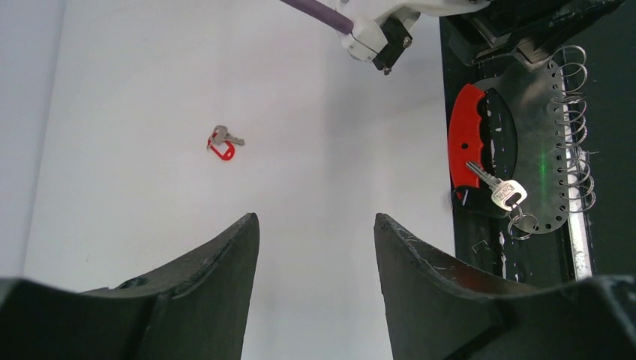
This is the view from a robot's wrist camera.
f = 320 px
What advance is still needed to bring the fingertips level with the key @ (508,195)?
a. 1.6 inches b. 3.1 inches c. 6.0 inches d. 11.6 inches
b. 3.1 inches
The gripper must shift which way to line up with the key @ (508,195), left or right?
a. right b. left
a. right
